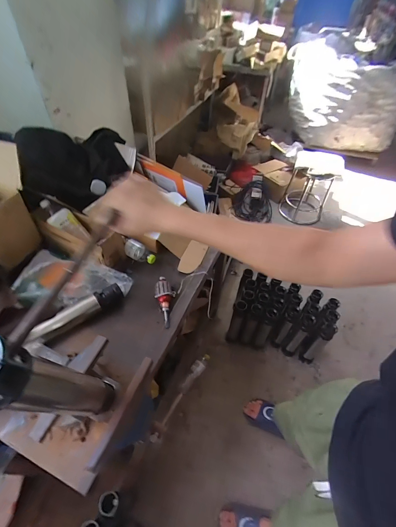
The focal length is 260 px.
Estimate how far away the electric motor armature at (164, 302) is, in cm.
84.3
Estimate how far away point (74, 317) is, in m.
0.739
